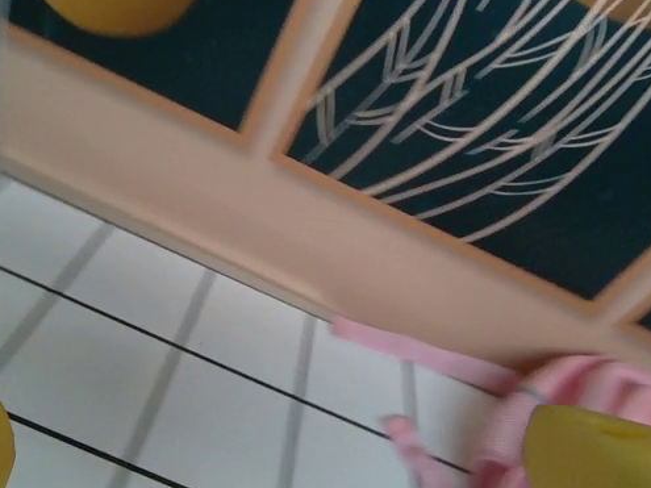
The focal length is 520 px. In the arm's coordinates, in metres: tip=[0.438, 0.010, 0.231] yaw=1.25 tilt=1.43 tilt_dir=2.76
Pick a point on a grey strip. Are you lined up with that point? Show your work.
Grey strip: at (119, 483)
Spot straight below the gripper: below the image
Offset right in the image ~ 0.006 m
Offset up in the image ~ 0.105 m
Image right, in the arm's axes = (cos(yaw), sin(yaw)) = (cos(1.25), sin(1.25)) = (0.315, 0.949)
Image up, in the arm's axes = (-sin(yaw), cos(yaw)) = (-0.949, 0.315)
Move = offset right * image right + offset up * image up = 0.006 * (0.315, 0.949) + 0.105 * (-0.949, 0.315) = (-0.098, 0.039) m
Goal = tip + move = (0.438, 0.010) + (-0.098, 0.039) = (0.340, 0.049) m
Length of the move = sqrt((-0.098)**2 + 0.039**2) = 0.105 m
Lined up (within 0.02 m)? 0.105 >= 0.02, so no
